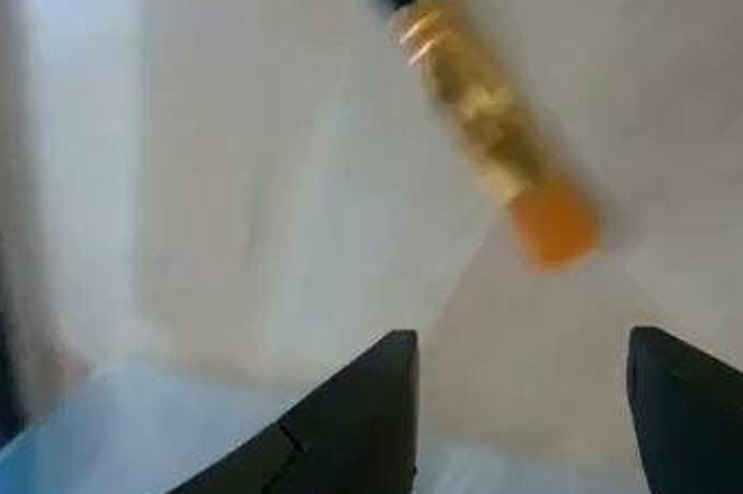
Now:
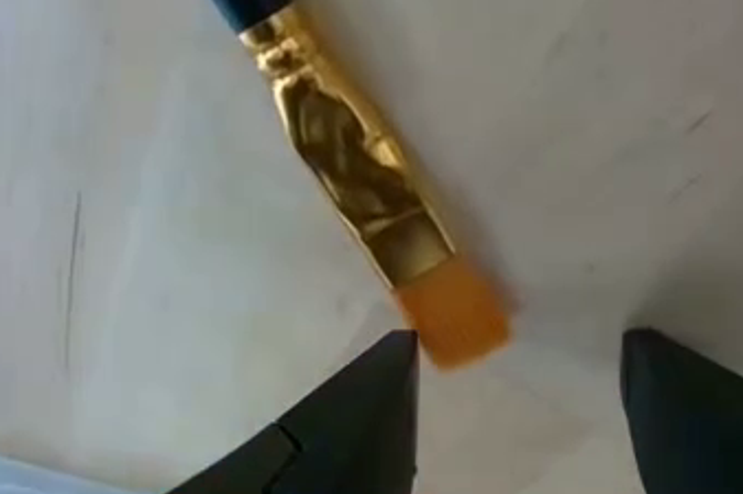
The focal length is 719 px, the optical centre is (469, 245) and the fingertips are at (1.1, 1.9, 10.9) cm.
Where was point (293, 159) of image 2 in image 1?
[430, 107]
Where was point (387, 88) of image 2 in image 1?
[498, 47]
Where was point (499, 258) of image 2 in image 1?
[587, 171]
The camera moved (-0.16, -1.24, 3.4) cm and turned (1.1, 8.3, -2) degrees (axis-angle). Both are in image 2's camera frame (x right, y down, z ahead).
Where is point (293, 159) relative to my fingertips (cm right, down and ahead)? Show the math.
In image 1: (430, 107)
Lens distortion: small
Without the rotation = (430, 107) rotated by (-1.1, -8.3, 2) degrees = (329, 116)
Disparity in y = 116 - 159 = -43 px
Pixels from centre = 116 - 245 = -129 px
Depth = (focal length × move down - pixels from centre × move ahead) / disparity = (719 × (-1.24) - (-129) × 3.4) / (-43) = (-891.56 - (-438.6)) / (-43) = -452.96 / (-43) = 10.5 cm
Right of the camera = (x - centre x) × depth / focal length = (293 - 469) × 10.5 / 719 = -2.6 cm
Down from the camera = (y - centre y) × depth / focal length = (159 - 245) × 10.5 / 719 = -1.3 cm
Offset = (right, down, depth) - fingertips = (-2.6, -1.3, 10.5) - (1.1, 1.9, 10.9) = (-3.7, -3.2, -0.4) cm
Between the fingers? no
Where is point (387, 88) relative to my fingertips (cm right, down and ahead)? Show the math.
In image 1: (498, 47)
Lens distortion: small
Without the rotation = (498, 47) rotated by (-1.1, -8.3, 2) degrees = (400, 60)
Disparity in y = 60 - 88 = -28 px
Pixels from centre = 60 - 245 = -185 px
Depth = (focal length × move down - pixels from centre × move ahead) / disparity = (719 × (-1.24) - (-185) × 3.4) / (-28) = (-891.56 - (-629)) / (-28) = -262.56 / (-28) = 9.4 cm
Right of the camera = (x - centre x) × depth / focal length = (387 - 469) × 9.4 / 719 = -1.1 cm
Down from the camera = (y - centre y) × depth / focal length = (88 - 245) × 9.4 / 719 = -2.1 cm
Offset = (right, down, depth) - fingertips = (-1.1, -2.1, 9.4) - (1.1, 1.9, 10.9) = (-2.2, -4.0, -1.5) cm
Between the fingers? no
